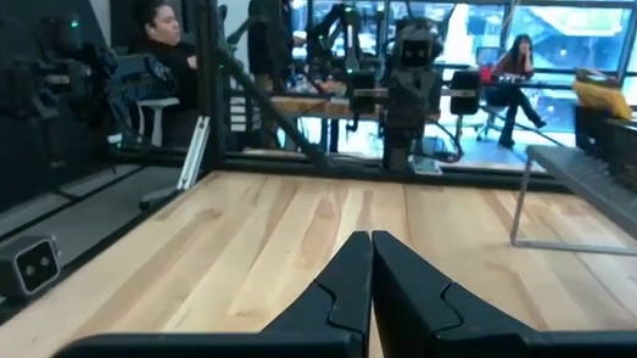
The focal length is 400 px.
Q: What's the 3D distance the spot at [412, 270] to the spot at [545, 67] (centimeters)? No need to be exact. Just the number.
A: 406
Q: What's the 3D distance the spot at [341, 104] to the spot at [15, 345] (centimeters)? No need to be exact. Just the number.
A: 143
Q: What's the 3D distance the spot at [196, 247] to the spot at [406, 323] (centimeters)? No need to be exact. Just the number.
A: 47
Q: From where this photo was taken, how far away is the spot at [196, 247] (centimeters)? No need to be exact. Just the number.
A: 50
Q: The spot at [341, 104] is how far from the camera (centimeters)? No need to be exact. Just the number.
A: 165
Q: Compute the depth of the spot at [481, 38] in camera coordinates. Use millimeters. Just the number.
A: 3579
